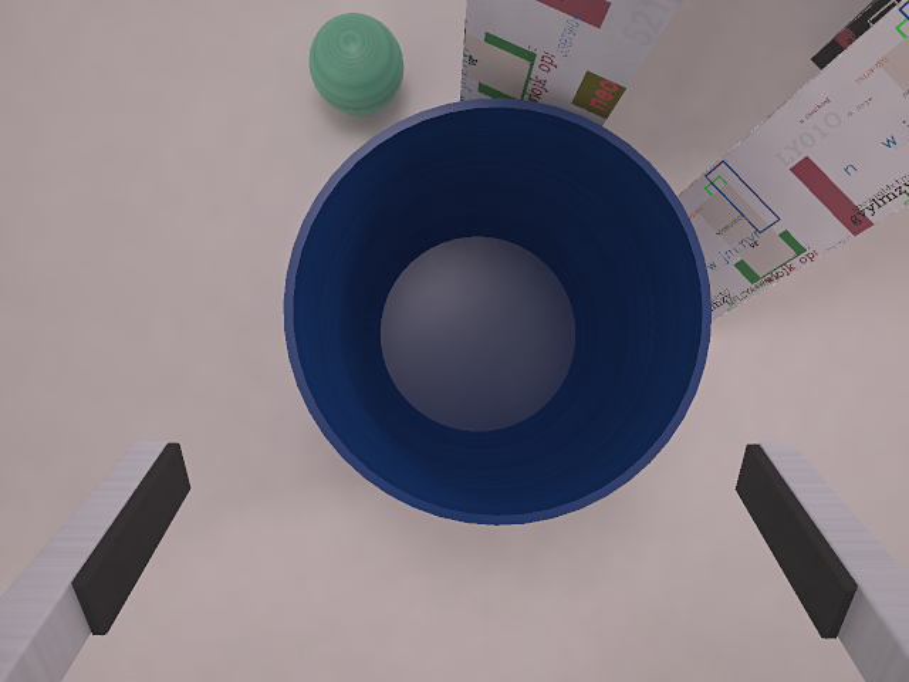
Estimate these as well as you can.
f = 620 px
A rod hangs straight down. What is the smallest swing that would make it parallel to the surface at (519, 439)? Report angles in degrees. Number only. 18
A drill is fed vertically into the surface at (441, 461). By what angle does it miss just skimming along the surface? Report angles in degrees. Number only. 11
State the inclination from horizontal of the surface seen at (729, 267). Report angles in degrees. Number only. 57
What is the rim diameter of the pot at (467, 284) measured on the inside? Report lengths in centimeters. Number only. 12
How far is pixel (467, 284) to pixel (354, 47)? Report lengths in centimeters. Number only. 11
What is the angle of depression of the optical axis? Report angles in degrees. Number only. 86
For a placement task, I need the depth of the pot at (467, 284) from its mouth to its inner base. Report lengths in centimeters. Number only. 10
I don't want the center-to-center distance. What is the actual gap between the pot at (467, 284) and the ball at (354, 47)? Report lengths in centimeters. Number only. 5
